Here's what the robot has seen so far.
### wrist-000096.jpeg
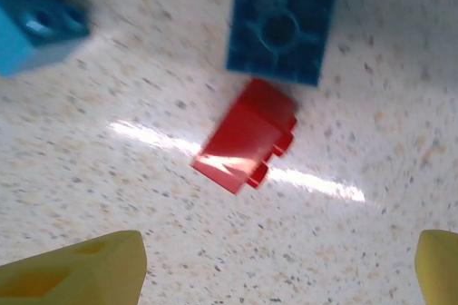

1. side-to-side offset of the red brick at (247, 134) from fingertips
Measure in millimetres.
left 10
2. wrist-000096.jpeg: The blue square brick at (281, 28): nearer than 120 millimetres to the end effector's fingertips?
yes
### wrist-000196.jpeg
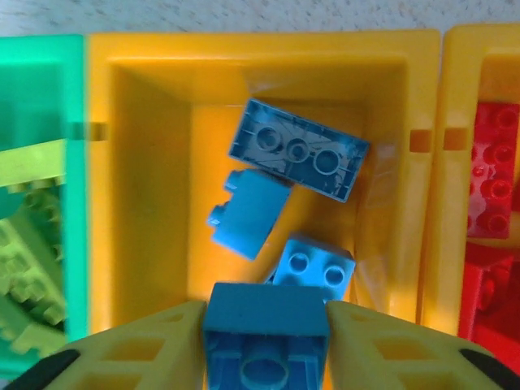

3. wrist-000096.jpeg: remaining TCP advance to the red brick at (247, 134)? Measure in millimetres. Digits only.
34
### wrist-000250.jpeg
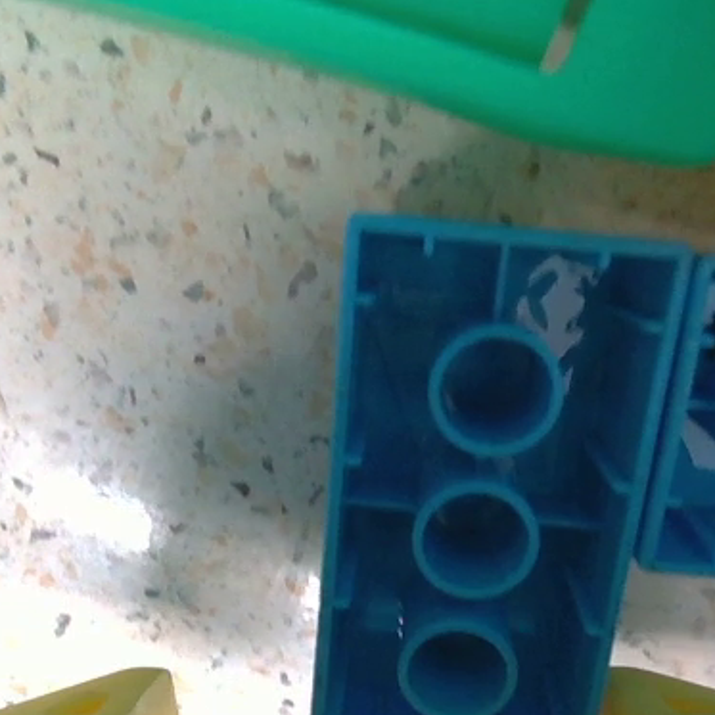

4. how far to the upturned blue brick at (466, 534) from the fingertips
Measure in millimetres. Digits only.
24
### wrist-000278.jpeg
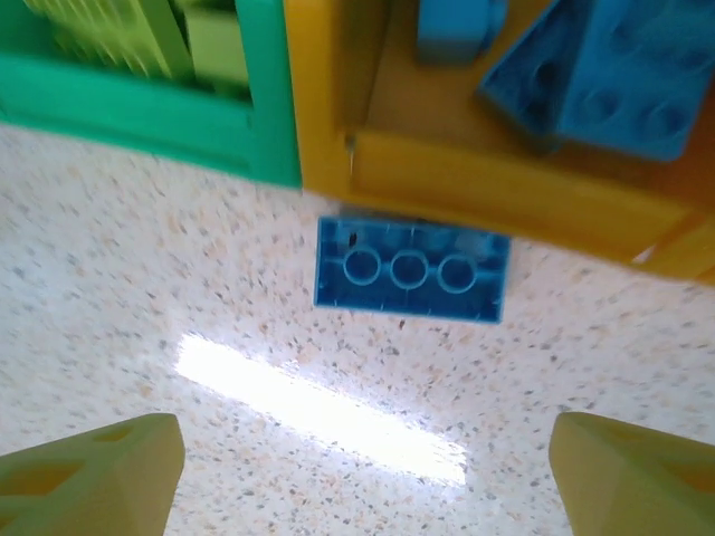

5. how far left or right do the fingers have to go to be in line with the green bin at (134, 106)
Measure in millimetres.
left 70
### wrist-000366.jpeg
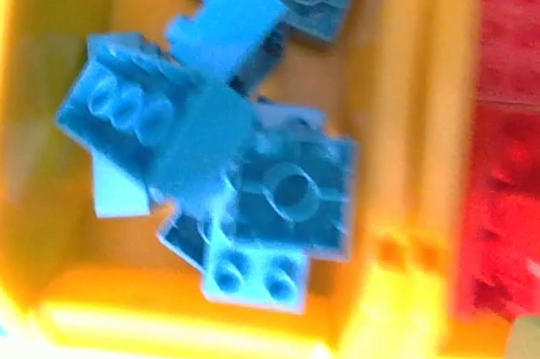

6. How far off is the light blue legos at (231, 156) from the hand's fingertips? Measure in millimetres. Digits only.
57
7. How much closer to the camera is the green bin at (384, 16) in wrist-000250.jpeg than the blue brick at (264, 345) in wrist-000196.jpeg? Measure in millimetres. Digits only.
23
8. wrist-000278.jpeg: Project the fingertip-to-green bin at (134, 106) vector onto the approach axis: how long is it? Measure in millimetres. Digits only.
72
